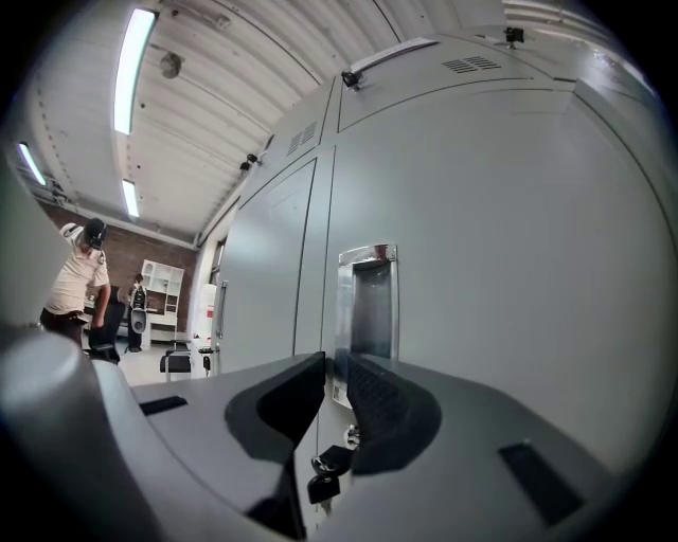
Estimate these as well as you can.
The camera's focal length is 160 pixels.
Which is more close to camera, the surface at (x=329, y=147) or the chrome recessed handle at (x=366, y=306)?
the chrome recessed handle at (x=366, y=306)

Which is more close to camera, the surface at (x=458, y=146) or the surface at (x=346, y=182)?
the surface at (x=458, y=146)

Which is more close to camera, the surface at (x=458, y=331) or the surface at (x=316, y=231)?
the surface at (x=458, y=331)

Say the depth of the surface at (x=443, y=163). I need it in cm.
about 8.4 cm

